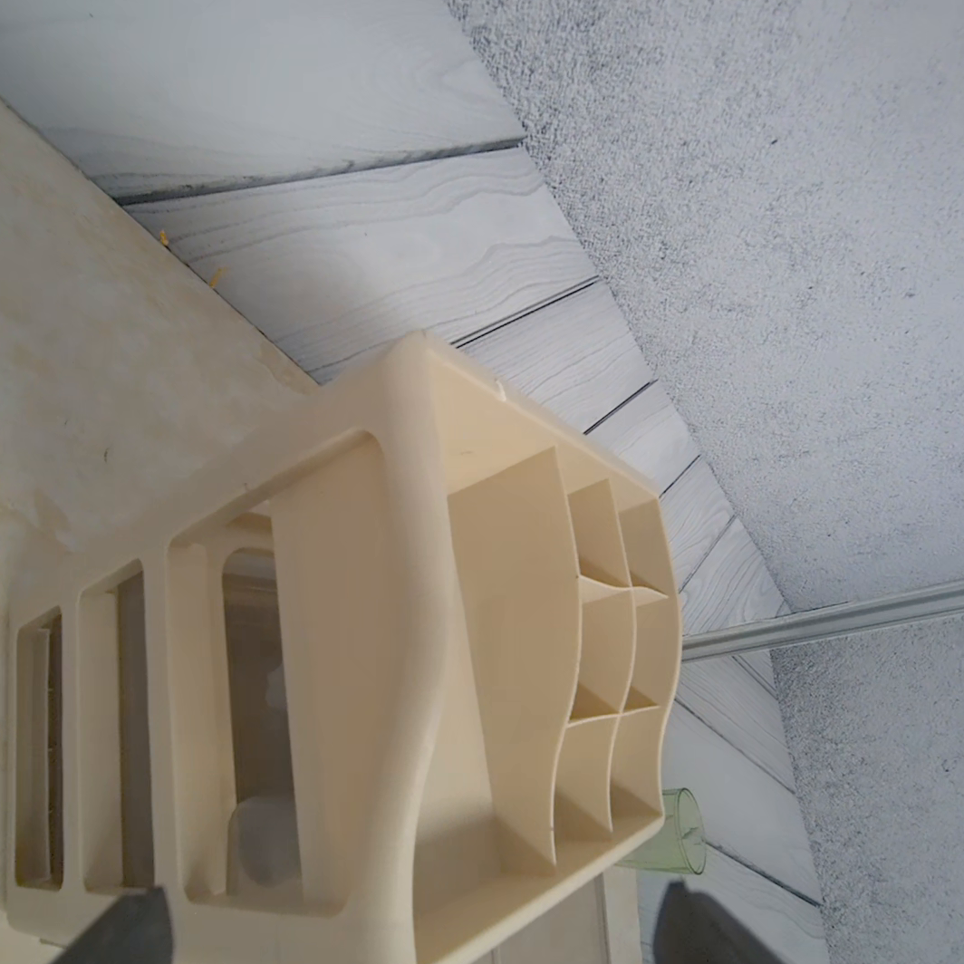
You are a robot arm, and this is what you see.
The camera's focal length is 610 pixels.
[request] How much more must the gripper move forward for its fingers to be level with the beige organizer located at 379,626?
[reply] 2.9 inches
